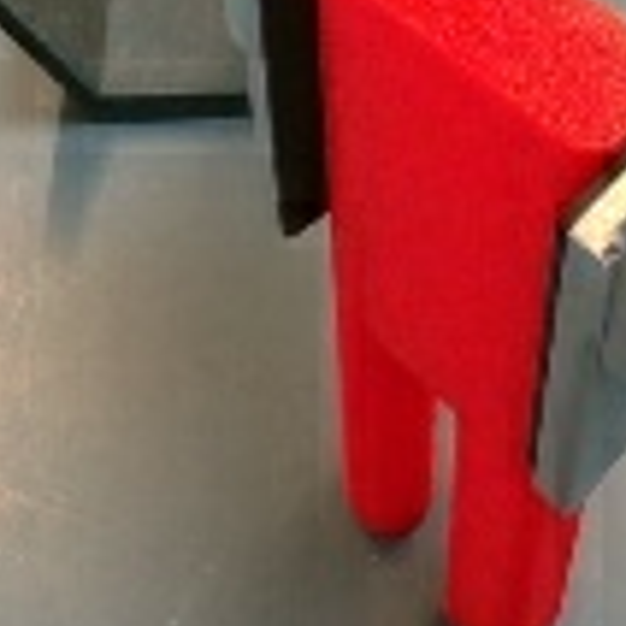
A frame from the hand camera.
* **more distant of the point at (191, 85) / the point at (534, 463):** point at (191, 85)
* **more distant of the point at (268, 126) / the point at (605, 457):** point at (268, 126)
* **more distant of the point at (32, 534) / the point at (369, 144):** point at (32, 534)
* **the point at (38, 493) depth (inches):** 8.1
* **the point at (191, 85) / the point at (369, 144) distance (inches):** 5.0
